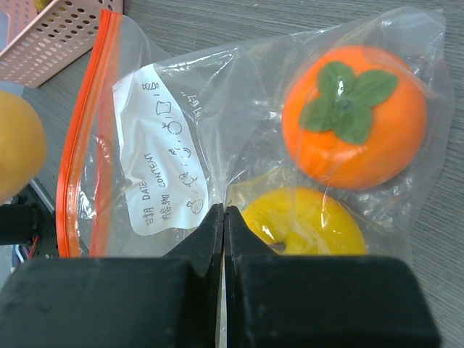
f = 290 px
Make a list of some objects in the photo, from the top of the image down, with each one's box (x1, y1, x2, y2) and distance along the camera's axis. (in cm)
pink plastic basket: [0, 0, 123, 88], 41.2 cm
orange toy persimmon: [282, 46, 427, 190], 15.2 cm
yellow toy fruit: [242, 187, 366, 255], 16.9 cm

